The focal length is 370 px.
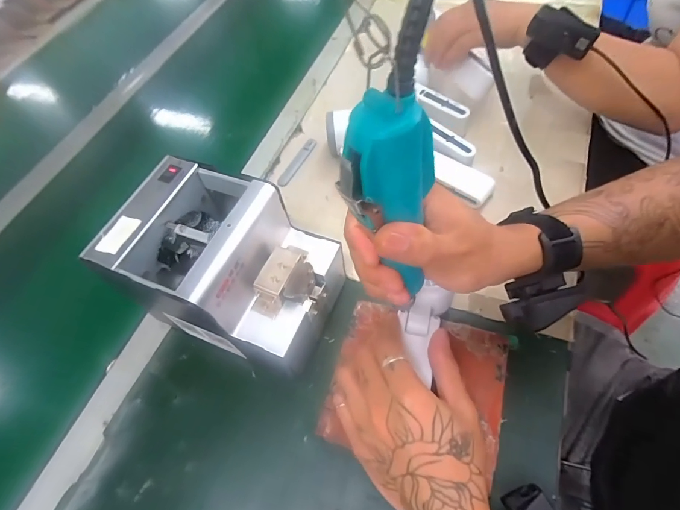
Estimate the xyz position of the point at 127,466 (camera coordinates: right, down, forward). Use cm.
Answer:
(-19.8, 19.7, 34.8)

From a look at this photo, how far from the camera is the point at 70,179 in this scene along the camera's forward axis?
1.936 feet

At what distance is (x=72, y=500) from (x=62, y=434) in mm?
290

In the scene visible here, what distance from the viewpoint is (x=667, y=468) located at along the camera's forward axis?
0.369 meters

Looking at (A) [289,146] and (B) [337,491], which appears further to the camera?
(A) [289,146]

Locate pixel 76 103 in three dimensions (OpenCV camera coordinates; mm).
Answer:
(-928, -533, 1317)

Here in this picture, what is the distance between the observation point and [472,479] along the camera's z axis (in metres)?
0.251

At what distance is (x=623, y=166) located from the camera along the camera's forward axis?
65.1 centimetres

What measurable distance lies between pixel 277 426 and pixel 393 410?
0.481 ft

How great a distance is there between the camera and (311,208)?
1.609 feet

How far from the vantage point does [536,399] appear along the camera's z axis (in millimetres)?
348

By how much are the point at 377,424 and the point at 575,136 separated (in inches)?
18.08

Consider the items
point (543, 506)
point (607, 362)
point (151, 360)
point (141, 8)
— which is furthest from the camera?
point (141, 8)

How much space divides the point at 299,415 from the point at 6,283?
1.619ft

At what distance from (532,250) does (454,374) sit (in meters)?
0.112

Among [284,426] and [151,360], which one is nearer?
[284,426]

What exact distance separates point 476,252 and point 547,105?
1.317 ft

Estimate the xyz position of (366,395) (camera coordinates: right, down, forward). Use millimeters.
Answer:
(20, 106, 282)

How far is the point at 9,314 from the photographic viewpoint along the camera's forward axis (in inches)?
21.55

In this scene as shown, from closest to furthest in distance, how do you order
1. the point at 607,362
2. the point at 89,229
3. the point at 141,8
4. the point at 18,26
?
1. the point at 607,362
2. the point at 89,229
3. the point at 18,26
4. the point at 141,8

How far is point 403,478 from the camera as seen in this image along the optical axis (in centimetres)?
25.9

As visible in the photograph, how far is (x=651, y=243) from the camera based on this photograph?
0.992 feet

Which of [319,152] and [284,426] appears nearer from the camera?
[284,426]
